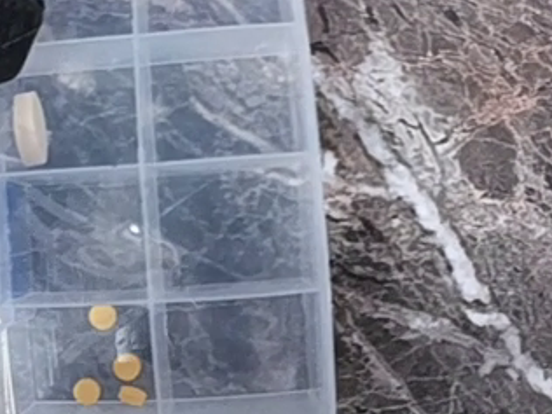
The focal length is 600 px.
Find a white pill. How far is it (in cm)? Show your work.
Pixel: (32, 135)
Edges: (24, 92), (36, 165)
Size in the image = √((36 - 24)² + (165 - 92)²) = 74 px
Actual size ≈ 1.7 cm
Depth = focal length · actual size / size in the image = 600 · 1.7 / 74 = 13.8 cm
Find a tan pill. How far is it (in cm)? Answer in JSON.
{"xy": [128, 367], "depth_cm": 12.3}
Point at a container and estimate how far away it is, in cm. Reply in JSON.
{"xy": [172, 213], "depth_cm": 12.7}
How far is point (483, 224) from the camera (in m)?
0.126
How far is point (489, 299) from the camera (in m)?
0.124
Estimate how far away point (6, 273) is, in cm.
12.5
